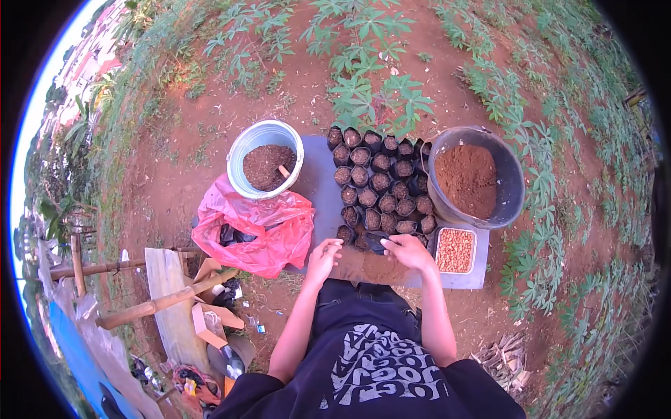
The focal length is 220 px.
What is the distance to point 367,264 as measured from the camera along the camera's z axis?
27.55 inches

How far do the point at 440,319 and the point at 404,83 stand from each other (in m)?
1.21

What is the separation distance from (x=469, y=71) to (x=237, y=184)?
6.211 feet

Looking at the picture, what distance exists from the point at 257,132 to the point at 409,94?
0.77m

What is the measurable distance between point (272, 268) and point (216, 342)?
1.10 metres

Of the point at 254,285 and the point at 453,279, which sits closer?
the point at 453,279

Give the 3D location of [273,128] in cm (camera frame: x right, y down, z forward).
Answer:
(-21.2, -27.5, 61.9)

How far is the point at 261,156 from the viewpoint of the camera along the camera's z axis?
2.309ft

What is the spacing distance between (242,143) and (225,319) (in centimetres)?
134.2

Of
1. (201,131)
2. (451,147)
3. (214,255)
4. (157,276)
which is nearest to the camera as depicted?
(451,147)

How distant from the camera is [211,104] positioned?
1.71 m

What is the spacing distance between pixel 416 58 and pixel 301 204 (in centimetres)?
179.7

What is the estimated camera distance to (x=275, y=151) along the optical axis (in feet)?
2.38

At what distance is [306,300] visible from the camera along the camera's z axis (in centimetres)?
43.9

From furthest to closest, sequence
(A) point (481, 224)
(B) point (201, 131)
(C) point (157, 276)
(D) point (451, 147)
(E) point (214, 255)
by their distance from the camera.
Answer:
(B) point (201, 131) > (C) point (157, 276) > (E) point (214, 255) > (D) point (451, 147) > (A) point (481, 224)

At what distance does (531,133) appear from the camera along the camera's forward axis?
1.28 metres

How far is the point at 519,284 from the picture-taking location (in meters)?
1.26

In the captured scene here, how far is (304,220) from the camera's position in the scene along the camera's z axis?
2.348ft

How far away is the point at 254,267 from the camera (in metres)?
0.62

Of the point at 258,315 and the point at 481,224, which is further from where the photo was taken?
the point at 258,315

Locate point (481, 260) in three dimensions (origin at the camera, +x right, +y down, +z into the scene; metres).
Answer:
(0.527, 0.170, 0.667)

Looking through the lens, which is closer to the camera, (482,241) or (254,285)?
(482,241)

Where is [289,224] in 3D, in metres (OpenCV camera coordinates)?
(-0.175, 0.033, 0.719)
